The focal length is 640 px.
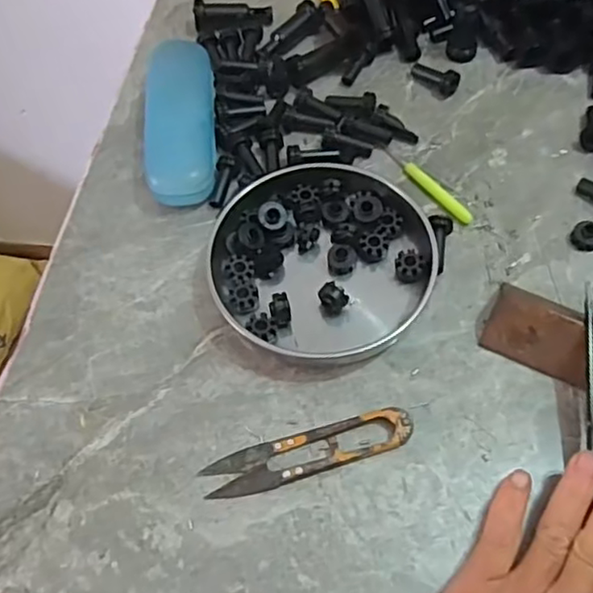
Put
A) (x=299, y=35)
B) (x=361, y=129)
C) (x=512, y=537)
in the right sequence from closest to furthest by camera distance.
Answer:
1. (x=512, y=537)
2. (x=361, y=129)
3. (x=299, y=35)

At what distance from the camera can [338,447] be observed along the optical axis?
1.165ft

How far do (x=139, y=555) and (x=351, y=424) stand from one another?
0.436 feet

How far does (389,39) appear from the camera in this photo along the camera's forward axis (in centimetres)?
52.1

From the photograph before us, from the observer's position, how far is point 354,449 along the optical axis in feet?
1.167

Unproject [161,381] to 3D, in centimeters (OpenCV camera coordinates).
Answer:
(-8.2, 5.2, 38.5)

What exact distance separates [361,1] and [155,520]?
42.8 cm

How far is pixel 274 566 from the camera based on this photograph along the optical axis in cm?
33.0

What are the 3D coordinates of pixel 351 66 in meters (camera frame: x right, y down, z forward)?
(0.044, -0.184, 0.508)

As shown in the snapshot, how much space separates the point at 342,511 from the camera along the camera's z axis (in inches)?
13.48

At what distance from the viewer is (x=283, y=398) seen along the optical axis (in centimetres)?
37.6

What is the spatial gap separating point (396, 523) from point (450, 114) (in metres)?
0.308

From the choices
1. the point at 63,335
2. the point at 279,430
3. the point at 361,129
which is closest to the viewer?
the point at 279,430

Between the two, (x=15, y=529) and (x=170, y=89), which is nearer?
(x=15, y=529)

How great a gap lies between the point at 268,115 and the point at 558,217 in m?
0.220

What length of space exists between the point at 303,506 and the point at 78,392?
0.151 m

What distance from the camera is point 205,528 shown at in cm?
34.1

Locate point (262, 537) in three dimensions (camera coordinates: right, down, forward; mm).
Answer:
(-18, 128, 337)

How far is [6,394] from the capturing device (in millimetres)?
387

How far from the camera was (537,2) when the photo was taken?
0.509 m

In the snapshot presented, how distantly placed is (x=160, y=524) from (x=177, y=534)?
1.1 centimetres

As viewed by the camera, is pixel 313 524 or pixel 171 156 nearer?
pixel 313 524

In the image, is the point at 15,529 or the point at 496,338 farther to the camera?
the point at 496,338
